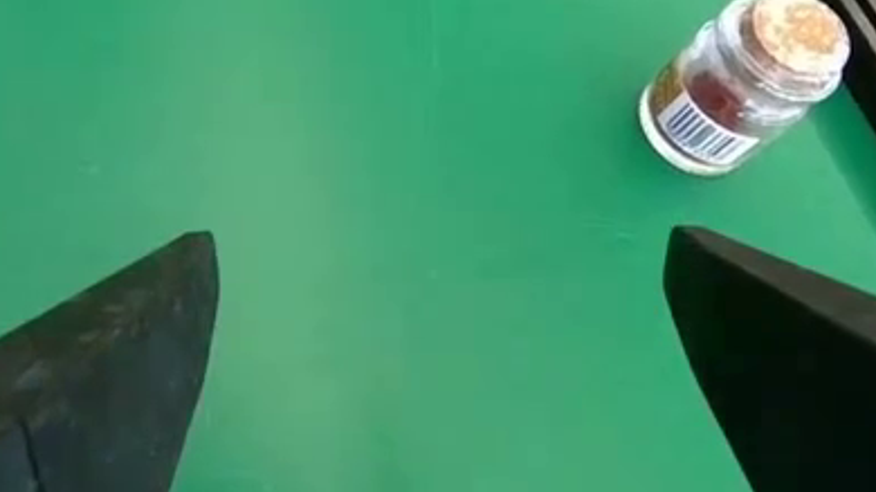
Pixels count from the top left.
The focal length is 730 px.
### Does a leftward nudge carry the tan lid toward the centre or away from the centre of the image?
toward the centre

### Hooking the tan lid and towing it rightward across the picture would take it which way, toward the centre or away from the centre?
away from the centre

